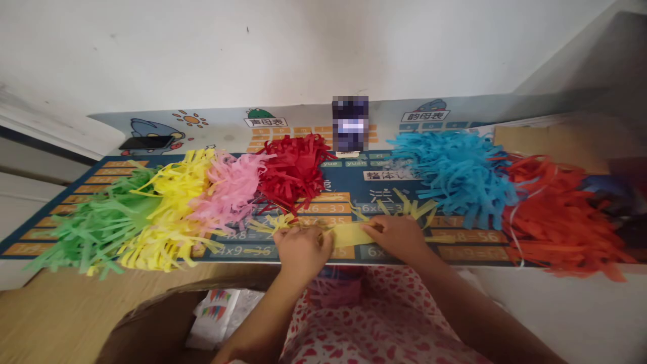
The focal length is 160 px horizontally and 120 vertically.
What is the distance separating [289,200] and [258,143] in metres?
0.312

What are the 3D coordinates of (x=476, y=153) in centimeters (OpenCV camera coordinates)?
(35.7, -9.1, 38.2)

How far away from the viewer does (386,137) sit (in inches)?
19.87

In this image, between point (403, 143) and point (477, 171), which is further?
point (403, 143)

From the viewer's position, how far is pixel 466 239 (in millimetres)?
317

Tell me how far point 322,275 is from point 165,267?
1.105 feet

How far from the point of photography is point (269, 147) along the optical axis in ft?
1.559

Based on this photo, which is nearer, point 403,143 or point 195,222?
point 195,222

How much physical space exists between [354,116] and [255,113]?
0.983 ft

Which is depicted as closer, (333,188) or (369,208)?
(369,208)

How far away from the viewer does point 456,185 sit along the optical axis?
35.5 cm

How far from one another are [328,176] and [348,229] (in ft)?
0.605

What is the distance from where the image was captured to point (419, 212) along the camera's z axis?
0.351m

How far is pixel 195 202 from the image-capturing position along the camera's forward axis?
342 millimetres

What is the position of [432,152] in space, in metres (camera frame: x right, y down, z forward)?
(0.281, -0.106, 0.426)

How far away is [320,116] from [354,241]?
1.516 feet

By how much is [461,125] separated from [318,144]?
1.487 ft

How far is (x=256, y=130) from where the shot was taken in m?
0.544

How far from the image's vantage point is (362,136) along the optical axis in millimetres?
451

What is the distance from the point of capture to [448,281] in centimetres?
22.5

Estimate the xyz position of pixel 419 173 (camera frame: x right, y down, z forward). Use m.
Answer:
(0.237, -0.028, 0.412)
